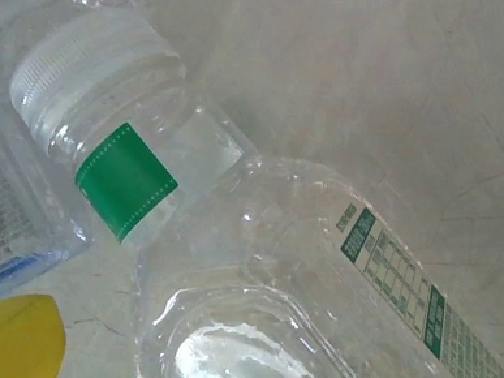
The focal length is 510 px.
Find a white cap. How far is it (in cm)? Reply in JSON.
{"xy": [103, 41], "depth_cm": 11.9}
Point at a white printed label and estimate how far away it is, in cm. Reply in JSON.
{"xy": [425, 308], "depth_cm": 11.6}
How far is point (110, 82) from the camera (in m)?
0.12
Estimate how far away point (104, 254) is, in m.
0.18
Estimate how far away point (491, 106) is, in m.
0.13
